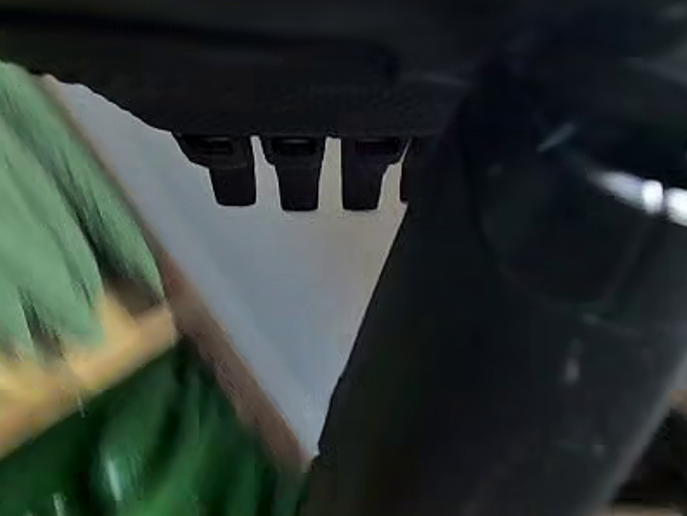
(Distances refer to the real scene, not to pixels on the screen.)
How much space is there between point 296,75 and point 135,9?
0.063ft

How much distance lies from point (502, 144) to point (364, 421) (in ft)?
0.13

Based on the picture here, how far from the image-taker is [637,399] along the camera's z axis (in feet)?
0.19

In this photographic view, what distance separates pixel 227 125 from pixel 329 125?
1.6 centimetres

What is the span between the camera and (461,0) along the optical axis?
0.05m

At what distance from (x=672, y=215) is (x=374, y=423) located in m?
0.04

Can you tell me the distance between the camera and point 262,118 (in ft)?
0.26

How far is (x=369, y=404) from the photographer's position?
69 mm

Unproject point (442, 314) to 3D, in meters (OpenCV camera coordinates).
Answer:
(0.011, 0.006, 0.059)

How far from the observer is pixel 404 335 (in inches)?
2.48

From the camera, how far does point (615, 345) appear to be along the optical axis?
5.4cm

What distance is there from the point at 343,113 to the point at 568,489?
0.06 metres

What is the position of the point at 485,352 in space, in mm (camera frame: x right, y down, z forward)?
(16, 10, 57)

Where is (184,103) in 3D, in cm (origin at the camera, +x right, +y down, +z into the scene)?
(-2.2, -2.2, 7.4)

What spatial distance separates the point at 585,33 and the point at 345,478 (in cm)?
6.2

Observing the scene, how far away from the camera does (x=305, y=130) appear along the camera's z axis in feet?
0.27

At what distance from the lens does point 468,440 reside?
6.1 centimetres

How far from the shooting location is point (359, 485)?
7.2 centimetres
